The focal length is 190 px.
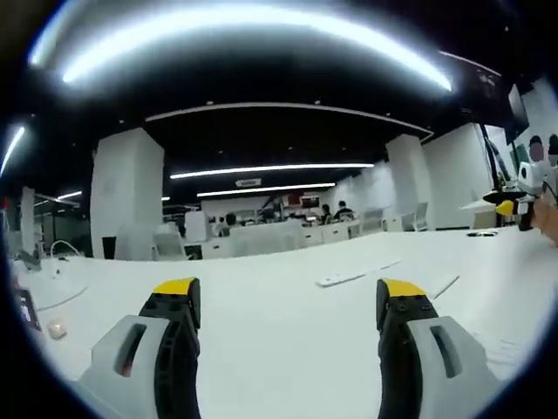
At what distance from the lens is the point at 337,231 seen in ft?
9.17

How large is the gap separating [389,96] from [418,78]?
0.71m

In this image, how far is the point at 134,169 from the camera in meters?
2.18

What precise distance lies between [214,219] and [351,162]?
405.9 cm

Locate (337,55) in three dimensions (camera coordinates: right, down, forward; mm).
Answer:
(689, -1996, 1788)

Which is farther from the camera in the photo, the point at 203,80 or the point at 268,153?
the point at 268,153

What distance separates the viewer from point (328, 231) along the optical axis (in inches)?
109.43

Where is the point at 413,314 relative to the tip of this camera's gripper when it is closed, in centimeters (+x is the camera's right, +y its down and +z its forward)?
(6.1, 0.0, -6.6)

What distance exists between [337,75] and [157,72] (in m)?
2.59

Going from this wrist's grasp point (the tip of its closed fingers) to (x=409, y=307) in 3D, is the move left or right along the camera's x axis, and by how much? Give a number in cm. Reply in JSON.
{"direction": "right", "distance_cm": 6.3}

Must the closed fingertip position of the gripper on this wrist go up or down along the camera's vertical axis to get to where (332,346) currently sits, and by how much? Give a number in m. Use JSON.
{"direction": "down", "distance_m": 0.132}

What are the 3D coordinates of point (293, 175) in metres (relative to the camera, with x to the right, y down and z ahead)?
(0.198, -0.835, 5.056)

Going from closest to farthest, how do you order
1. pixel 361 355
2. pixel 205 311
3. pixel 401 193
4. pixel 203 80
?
pixel 361 355 → pixel 205 311 → pixel 203 80 → pixel 401 193

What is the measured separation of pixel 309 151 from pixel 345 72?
2.45 meters

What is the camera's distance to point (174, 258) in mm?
2008

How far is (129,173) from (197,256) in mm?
1765

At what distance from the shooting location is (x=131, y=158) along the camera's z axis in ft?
7.10

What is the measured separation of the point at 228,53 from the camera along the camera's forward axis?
165.3 cm

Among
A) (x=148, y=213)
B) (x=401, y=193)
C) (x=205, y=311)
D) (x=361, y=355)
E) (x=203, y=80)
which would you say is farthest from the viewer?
(x=401, y=193)

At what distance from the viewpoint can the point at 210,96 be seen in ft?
7.61

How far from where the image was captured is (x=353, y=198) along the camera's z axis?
536.7cm

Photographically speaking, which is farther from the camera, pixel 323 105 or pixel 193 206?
pixel 193 206

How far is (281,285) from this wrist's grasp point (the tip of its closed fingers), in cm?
40.7

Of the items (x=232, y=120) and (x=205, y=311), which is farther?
(x=232, y=120)

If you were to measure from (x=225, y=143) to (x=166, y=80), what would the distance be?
200.2 centimetres

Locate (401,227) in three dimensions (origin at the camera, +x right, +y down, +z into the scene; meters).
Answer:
(2.185, 0.417, 2.998)

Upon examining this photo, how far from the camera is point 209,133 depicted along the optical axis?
3225 mm
